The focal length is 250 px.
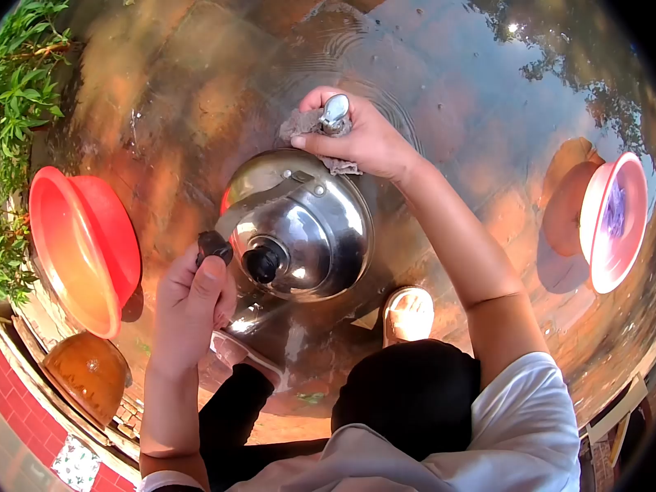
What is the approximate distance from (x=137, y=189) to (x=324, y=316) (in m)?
0.57

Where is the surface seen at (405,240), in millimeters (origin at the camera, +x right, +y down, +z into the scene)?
(154, -11, 483)

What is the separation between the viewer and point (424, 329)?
52.0 cm

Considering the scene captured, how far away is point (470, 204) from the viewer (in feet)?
1.41

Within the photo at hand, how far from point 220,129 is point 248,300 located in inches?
13.23

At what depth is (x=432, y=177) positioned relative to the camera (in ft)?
0.78

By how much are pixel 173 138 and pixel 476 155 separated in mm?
609

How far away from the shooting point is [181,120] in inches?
16.06

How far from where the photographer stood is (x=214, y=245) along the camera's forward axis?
15.9 centimetres

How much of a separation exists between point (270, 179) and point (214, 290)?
0.12 meters

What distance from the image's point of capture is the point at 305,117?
20.8 cm

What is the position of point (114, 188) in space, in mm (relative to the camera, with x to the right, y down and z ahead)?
(-570, -164, 484)

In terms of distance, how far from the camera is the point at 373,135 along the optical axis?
212mm

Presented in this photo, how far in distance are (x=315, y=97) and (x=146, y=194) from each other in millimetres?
516

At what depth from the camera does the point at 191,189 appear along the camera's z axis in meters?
0.48

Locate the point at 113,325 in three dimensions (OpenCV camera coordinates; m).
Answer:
(-0.539, 0.198, 0.439)

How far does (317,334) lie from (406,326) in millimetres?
231

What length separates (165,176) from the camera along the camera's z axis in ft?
1.53
